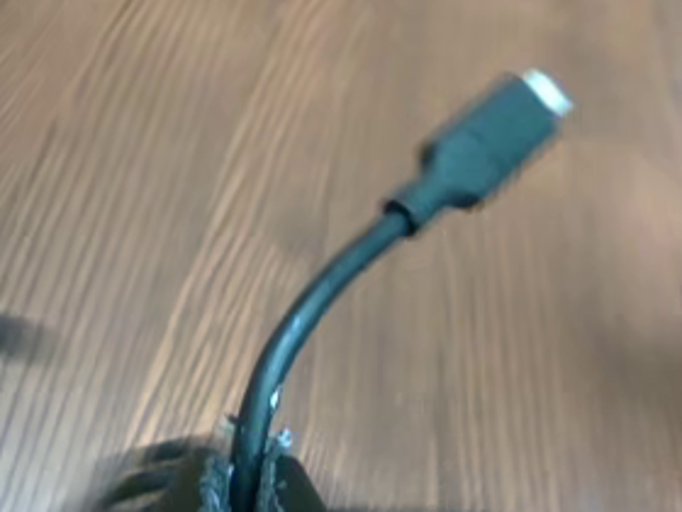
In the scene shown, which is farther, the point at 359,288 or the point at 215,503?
the point at 359,288

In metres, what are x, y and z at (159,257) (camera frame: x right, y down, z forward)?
(-0.112, 0.001, 0.478)

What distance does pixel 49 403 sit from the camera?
40.3 centimetres

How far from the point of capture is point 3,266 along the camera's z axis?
0.440 metres

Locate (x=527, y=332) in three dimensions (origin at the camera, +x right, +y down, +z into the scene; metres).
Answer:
(0.119, 0.049, 0.537)

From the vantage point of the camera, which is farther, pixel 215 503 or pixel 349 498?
pixel 349 498

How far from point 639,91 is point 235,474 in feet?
2.454

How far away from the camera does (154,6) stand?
24.38 inches

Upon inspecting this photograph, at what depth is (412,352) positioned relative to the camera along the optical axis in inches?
19.62

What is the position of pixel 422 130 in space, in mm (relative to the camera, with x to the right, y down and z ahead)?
(62, -99, 627)

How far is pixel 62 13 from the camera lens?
22.82 inches

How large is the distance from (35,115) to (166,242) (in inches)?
5.22

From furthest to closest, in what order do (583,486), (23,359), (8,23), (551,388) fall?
(8,23) > (551,388) > (583,486) > (23,359)

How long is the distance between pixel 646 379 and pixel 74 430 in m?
0.365

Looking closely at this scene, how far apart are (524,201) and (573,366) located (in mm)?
140

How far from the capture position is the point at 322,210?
0.544 metres

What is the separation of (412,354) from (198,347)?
0.133 meters

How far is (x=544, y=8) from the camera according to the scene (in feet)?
2.613

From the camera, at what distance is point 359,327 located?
0.495 meters

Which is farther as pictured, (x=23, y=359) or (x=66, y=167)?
(x=66, y=167)

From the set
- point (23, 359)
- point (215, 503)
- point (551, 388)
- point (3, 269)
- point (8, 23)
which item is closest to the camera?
point (215, 503)

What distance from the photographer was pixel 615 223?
63.1 centimetres

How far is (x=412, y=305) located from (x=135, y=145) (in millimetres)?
214
